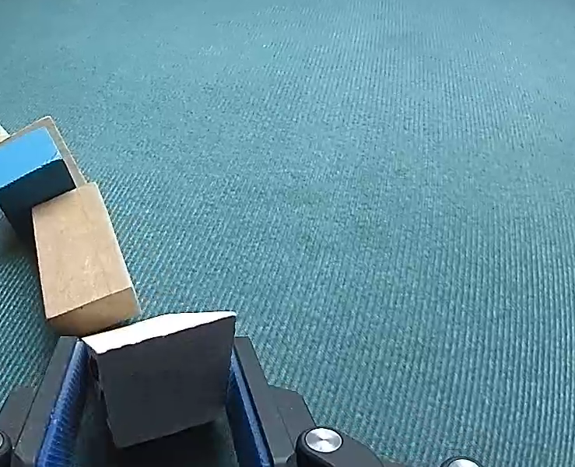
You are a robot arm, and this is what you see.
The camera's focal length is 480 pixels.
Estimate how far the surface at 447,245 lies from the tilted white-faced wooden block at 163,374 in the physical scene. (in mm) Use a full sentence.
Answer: The tilted white-faced wooden block at 163,374 and the surface at 447,245 are 110 mm apart.
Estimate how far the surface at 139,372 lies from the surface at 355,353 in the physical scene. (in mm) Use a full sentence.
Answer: The surface at 355,353 and the surface at 139,372 are 69 mm apart.
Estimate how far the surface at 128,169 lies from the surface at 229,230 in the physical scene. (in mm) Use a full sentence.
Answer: The surface at 229,230 and the surface at 128,169 are 57 mm apart.
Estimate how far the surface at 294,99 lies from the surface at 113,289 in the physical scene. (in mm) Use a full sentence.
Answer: The surface at 113,289 and the surface at 294,99 are 129 mm apart.
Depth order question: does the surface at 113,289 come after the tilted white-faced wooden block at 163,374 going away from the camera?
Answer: yes
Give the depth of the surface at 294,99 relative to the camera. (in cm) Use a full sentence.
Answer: The surface at 294,99 is at a depth of 22.1 cm.
